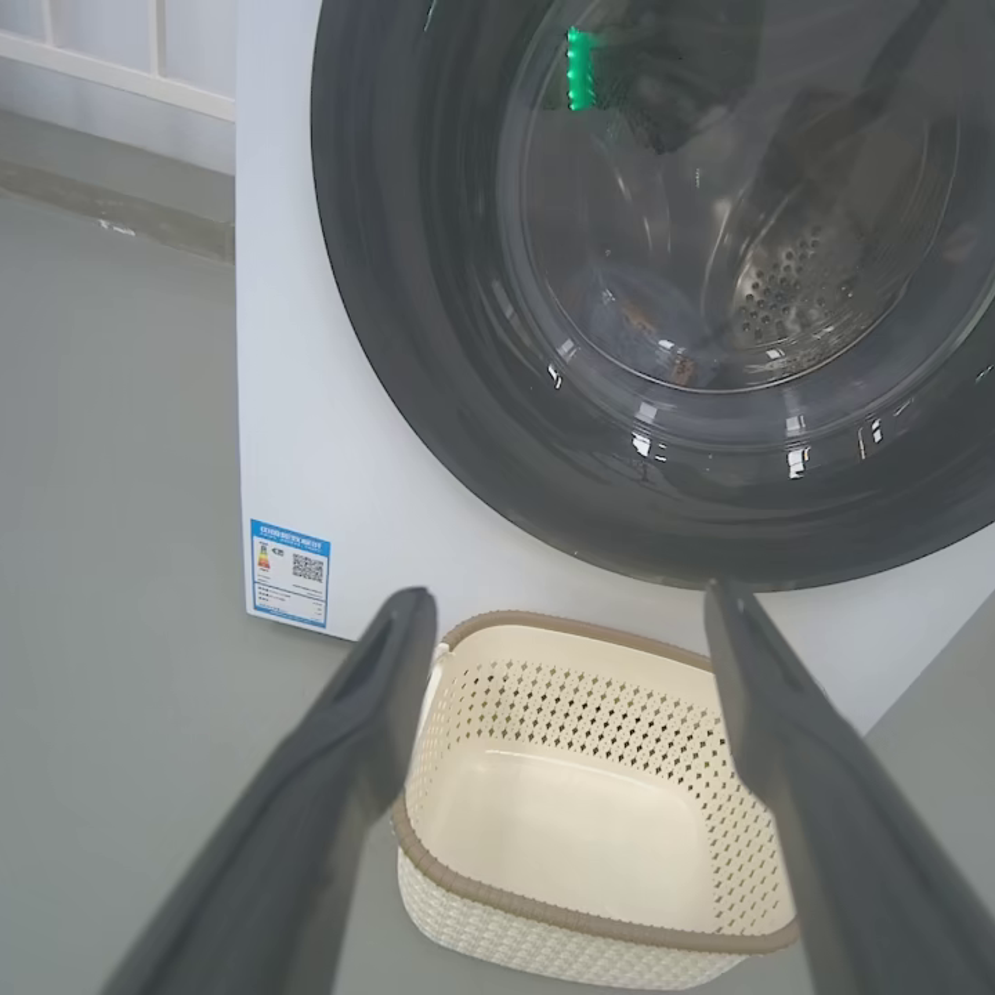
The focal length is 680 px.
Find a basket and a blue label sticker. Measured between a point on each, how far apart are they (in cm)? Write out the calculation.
Basket: pixel (592, 872), depth: about 50.4 cm
Blue label sticker: pixel (290, 557), depth: about 53.3 cm
Gap in the image plane: about 33.3 cm
Depth gap = 53.3 - 50.4 = 2.9 cm
Total distance = sqrt(gap in the image plane^2 + depth gap^2) = sqrt(33.3^2 + 2.9^2) = 33.4 cm
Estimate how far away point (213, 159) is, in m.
1.089
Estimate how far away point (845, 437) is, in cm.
42.8
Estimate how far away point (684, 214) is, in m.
0.390
